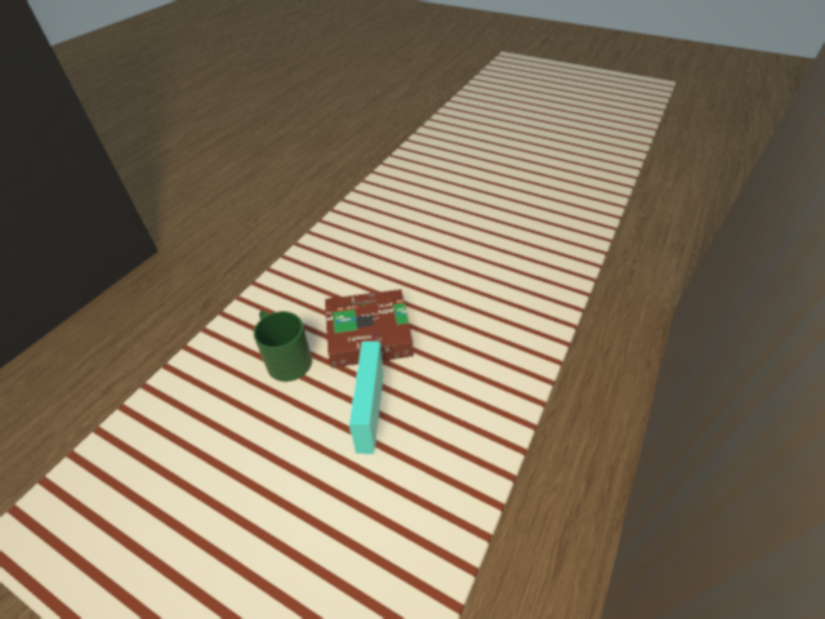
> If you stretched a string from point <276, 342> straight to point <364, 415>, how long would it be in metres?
0.23 m.
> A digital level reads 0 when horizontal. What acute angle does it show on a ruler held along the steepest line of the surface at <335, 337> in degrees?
0 degrees.
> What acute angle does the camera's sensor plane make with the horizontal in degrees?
43 degrees.
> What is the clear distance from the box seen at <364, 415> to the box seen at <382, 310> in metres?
0.02 m.
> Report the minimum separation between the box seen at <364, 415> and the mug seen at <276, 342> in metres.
0.09 m.
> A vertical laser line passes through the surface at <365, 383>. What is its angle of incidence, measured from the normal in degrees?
0 degrees.
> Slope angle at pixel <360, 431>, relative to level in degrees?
90 degrees.
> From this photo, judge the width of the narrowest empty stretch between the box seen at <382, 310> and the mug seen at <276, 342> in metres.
0.03 m.
